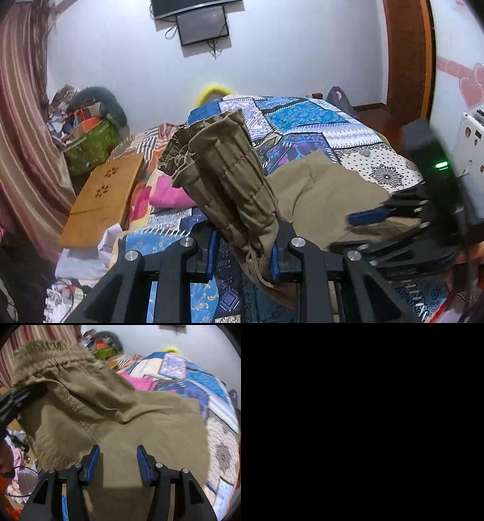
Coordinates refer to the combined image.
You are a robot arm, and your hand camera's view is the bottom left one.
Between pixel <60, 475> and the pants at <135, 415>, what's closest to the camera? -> pixel <60, 475>
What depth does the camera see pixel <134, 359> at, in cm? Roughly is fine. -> 81
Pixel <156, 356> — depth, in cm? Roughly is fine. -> 52
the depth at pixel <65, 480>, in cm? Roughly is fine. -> 6
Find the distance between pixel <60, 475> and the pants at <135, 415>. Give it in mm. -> 155
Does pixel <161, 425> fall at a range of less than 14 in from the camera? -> Yep
